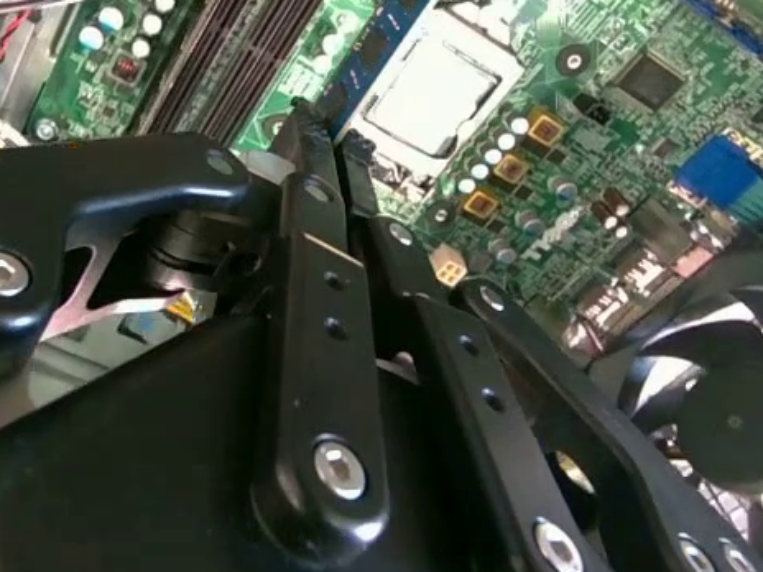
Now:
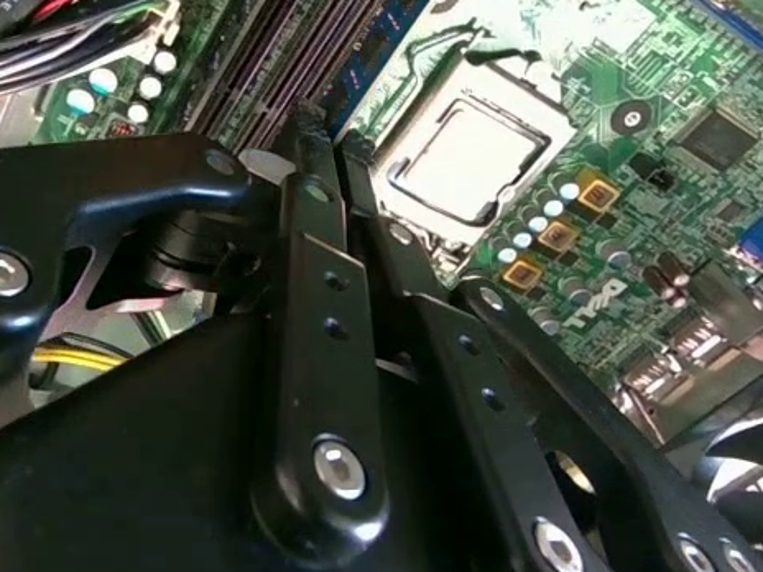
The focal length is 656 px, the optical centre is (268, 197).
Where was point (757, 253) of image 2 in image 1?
[690, 189]
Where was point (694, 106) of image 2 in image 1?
[627, 50]
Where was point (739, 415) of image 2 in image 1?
[666, 320]
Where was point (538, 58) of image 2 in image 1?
[489, 4]
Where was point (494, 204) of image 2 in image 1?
[454, 139]
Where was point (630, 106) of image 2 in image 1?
[572, 49]
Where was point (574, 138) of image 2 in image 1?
[523, 78]
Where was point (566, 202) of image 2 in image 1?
[518, 138]
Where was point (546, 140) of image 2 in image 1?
[498, 79]
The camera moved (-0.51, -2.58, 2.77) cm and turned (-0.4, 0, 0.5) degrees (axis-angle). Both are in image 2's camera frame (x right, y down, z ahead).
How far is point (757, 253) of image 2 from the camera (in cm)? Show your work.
Same point in image 1: (690, 189)
Lens distortion: too large to triangulate
Depth ≈ 22.1 cm
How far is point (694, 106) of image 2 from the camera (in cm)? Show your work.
Same point in image 1: (627, 50)
Lens distortion: small
With the camera's turn undone = (627, 50) rotated by (0.4, 0, -0.5) degrees = (626, 42)
Shift in x = 626 - 694 = -68 px
Pixels from centre = 626 - 268 = 358 px
Depth = (focal length * move right - pixels from centre * move ahead) / shift = (656 * (-0.51) - 358 * 2.77) / (-68) = (-334.56 - 991.66) / (-68) = -1326.22 / (-68) = 19.5 cm
